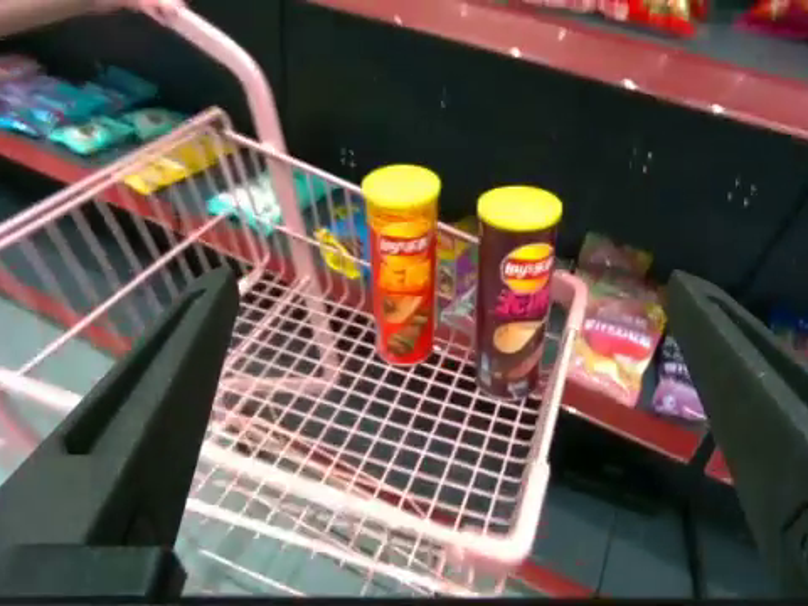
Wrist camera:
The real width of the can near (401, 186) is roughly 0.06 m.
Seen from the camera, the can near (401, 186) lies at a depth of 0.50 m.
